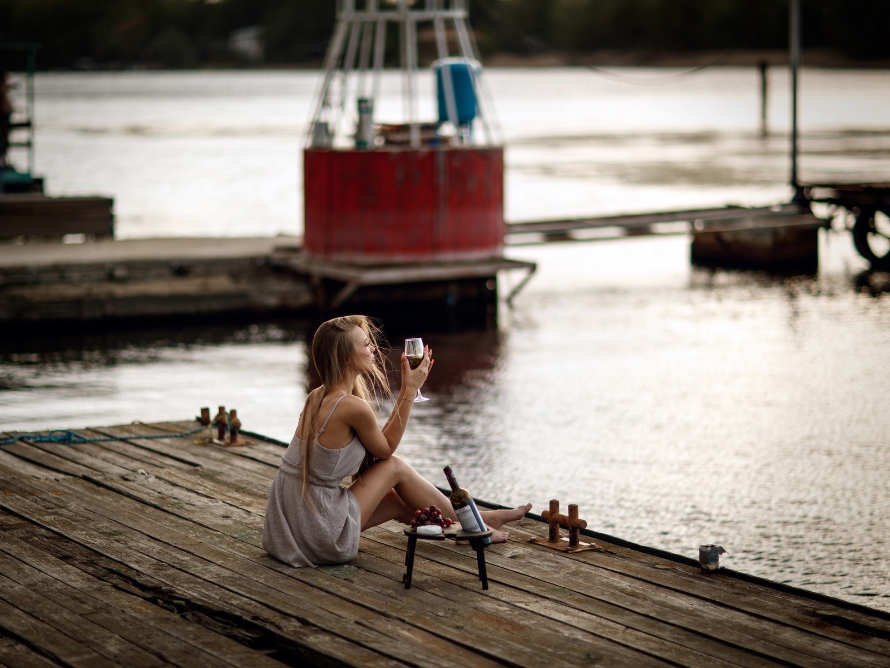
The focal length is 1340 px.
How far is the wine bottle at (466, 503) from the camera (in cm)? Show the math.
Opposite edges: (444, 467), (477, 531)
Actual size ≈ 29.5 cm
Apparent size = √((477 - 444)² + (531 - 467)²) = 72 px
Distance from the camera = focal length × actual size / apparent size = 1340 × 29.5 / 72 = 549.0 cm
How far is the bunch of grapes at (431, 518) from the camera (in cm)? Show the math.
Opposite edges: (411, 520), (453, 523)
Actual size ≈ 18.3 cm
Apparent size = √((453 - 411)² + (523 - 520)²) = 42 px
Distance from the camera = focal length × actual size / apparent size = 1340 × 18.3 / 42 = 583.9 cm
